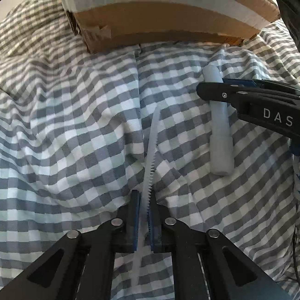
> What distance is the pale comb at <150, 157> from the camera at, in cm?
Roughly 11.1cm
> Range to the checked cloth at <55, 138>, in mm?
Roughly 106mm
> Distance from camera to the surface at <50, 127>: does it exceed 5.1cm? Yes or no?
Yes
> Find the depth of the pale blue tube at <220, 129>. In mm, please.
Roughly 121mm
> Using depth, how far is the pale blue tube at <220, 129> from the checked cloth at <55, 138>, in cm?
Roughly 15.2cm
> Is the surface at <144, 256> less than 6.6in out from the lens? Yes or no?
Yes
